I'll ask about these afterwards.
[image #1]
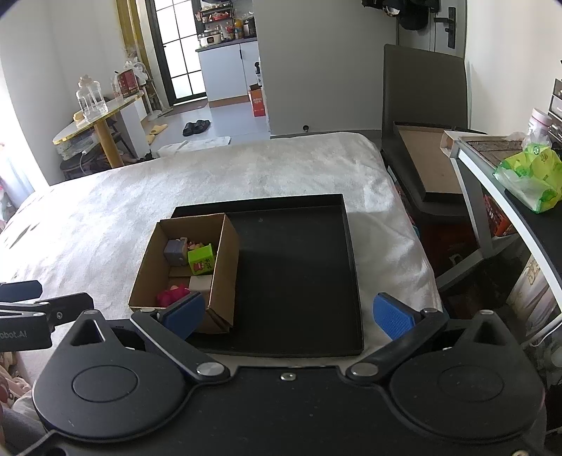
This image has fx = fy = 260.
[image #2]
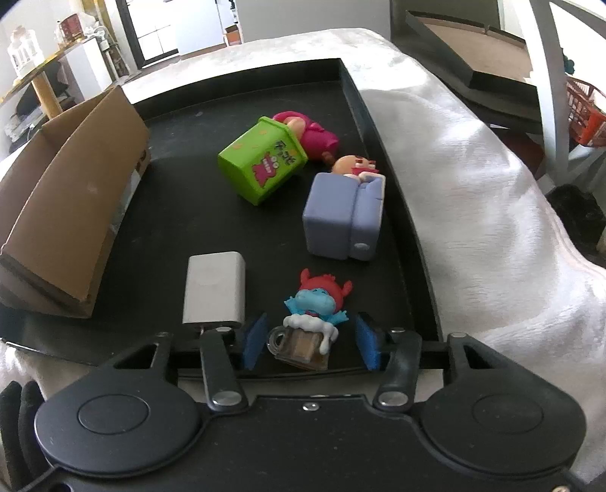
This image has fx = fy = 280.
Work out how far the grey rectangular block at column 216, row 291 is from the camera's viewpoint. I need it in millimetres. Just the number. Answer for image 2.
151
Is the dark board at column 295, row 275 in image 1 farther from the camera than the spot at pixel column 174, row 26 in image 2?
No.
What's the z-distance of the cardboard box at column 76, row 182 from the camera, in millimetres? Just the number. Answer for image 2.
135
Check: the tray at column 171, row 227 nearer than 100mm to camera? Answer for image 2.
No.
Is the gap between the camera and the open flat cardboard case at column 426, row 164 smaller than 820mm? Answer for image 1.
Yes.
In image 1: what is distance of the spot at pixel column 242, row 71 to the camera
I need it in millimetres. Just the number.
2341
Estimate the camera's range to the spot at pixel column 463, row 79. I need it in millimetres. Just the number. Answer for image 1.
715
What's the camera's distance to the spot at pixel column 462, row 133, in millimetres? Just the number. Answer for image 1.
364
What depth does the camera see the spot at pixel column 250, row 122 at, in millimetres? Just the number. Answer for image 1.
2120
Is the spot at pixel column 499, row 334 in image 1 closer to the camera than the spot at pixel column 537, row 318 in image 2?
Yes.
